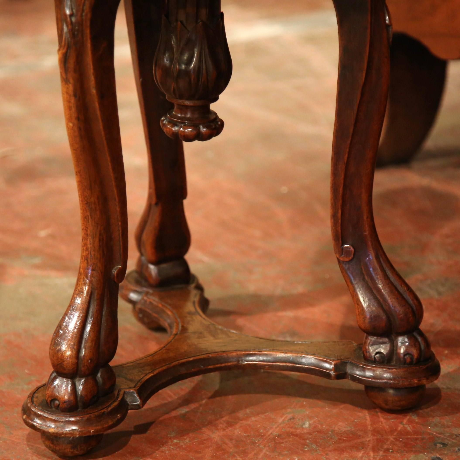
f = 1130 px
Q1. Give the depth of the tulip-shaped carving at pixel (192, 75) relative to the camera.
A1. Somewhere near 1.072m.

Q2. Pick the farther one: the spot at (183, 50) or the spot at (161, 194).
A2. The spot at (161, 194), by depth.

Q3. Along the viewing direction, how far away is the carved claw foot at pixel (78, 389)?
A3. It's 1.064m away.

